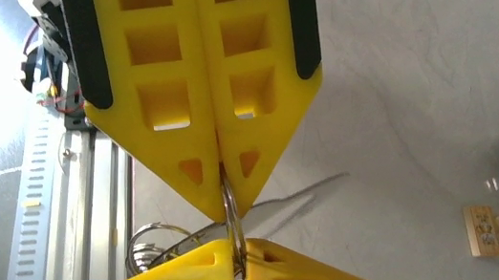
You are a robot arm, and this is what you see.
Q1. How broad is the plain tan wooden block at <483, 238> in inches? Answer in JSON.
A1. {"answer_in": 1.3}

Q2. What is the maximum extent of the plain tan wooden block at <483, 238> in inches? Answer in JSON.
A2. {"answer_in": 2.3}

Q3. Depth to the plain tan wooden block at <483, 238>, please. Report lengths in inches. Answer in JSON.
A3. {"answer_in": 17.8}

